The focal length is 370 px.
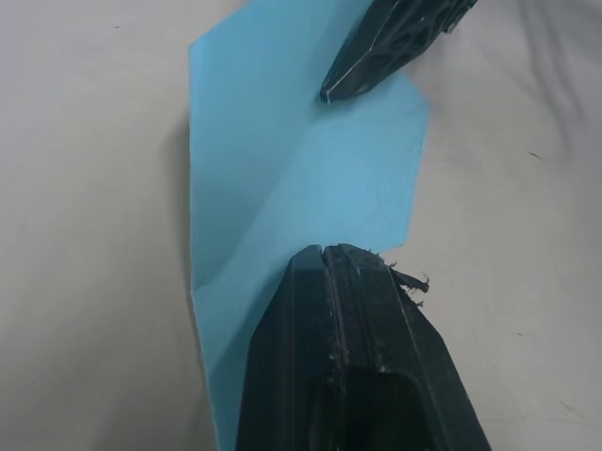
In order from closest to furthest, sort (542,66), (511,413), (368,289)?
(368,289) < (511,413) < (542,66)

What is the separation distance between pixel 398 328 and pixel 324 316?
13mm

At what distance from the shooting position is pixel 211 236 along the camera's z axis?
8.8 centimetres

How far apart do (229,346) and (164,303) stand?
0.021 m

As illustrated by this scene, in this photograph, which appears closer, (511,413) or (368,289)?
(368,289)

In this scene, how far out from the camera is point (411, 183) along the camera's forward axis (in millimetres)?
126

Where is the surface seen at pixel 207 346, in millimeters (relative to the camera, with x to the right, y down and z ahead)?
(-21, 27, 81)

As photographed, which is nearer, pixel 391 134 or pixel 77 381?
pixel 77 381

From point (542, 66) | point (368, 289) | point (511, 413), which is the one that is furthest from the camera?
point (542, 66)

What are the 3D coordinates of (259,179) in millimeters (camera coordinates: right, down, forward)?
(-11, -12, 98)

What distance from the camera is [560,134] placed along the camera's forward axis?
0.555ft

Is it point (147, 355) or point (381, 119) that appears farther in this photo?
point (381, 119)

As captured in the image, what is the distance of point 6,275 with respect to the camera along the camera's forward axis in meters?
0.088

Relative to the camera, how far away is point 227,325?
8.1 cm

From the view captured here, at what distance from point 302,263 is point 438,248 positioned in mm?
63

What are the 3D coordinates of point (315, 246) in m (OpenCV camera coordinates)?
(0.003, 0.005, 0.090)

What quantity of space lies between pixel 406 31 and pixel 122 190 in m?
0.095

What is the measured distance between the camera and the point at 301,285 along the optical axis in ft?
0.229

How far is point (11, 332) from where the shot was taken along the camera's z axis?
0.083m

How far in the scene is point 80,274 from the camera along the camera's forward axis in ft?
0.297

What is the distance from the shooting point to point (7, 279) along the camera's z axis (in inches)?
3.44

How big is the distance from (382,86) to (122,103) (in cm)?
8.6

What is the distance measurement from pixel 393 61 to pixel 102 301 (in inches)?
4.24
